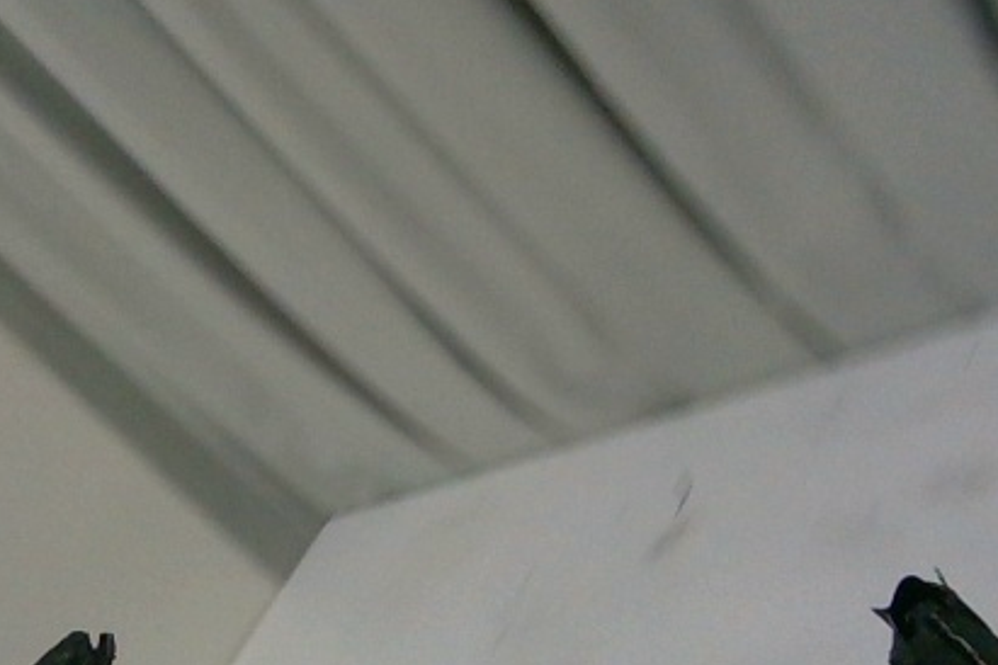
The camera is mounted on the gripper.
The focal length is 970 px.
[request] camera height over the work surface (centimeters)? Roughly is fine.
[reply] The camera is at 35 centimeters.
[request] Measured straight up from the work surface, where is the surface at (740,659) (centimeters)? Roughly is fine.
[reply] It's 0 centimeters up.
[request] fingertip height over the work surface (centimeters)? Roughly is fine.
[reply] The tips are 30 centimeters up.
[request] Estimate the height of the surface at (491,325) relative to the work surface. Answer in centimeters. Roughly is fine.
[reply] Its height is 14 centimeters.
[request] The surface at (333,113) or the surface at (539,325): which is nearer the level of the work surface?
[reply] It's the surface at (539,325).
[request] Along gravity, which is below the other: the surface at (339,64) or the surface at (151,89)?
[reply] It's the surface at (339,64).
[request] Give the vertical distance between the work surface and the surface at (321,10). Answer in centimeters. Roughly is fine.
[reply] Its height is 37 centimeters.
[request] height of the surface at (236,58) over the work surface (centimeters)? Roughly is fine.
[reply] Its height is 39 centimeters.
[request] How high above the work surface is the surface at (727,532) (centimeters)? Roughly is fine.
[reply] It's 0 centimeters up.
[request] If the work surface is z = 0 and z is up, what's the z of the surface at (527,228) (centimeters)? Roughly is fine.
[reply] It's 20 centimeters up.
